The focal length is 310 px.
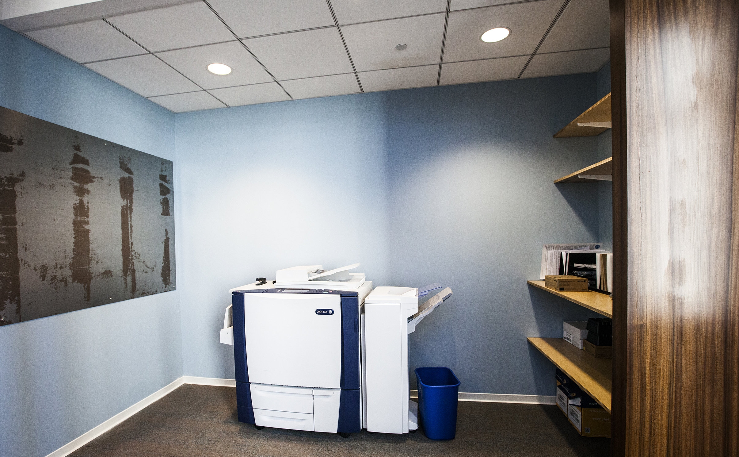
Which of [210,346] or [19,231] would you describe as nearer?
[19,231]

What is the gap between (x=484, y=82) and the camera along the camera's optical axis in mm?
2408

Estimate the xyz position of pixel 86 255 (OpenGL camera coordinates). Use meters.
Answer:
(-1.85, -0.17, -2.01)

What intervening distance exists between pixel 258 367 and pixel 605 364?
2151mm

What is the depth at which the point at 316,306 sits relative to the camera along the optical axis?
75.9 inches

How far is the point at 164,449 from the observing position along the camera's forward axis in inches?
74.6

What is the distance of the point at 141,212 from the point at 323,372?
1.89 m

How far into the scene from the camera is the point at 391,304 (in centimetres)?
192

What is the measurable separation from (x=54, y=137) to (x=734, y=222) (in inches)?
119

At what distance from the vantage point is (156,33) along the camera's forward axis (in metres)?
1.72

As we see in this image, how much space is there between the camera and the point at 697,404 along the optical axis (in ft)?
2.36

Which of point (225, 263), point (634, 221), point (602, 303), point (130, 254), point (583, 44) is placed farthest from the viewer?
point (225, 263)

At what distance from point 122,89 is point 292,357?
7.74 feet

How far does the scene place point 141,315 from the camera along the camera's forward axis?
2.40 meters

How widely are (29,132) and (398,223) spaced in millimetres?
2333

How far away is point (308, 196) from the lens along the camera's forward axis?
2619 millimetres

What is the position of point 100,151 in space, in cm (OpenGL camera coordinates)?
(-186, 53, -212)

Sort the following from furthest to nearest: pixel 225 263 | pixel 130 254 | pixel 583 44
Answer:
pixel 225 263
pixel 130 254
pixel 583 44

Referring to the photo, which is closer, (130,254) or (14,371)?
(14,371)

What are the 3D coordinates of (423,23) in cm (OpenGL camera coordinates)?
(30, 114, -171)

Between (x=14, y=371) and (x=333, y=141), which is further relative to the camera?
(x=333, y=141)

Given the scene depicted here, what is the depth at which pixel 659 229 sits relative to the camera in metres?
0.73

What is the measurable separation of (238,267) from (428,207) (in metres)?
1.73
